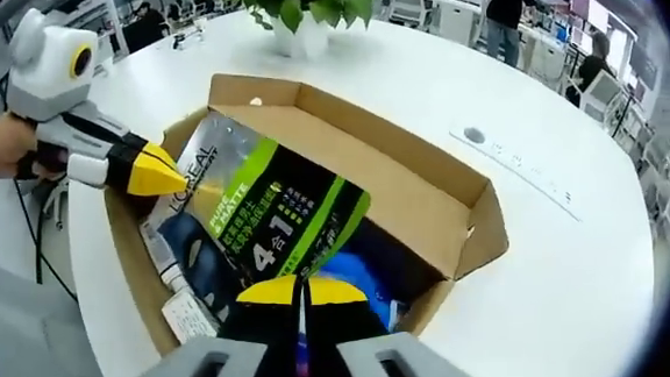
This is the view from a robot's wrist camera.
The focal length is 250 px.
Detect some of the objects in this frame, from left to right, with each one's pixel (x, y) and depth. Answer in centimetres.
- white small box: [183, 313]; 13.3 cm
- blue plastic package: [349, 268]; 16.1 cm
- white office chair: [456, 23]; 200.5 cm

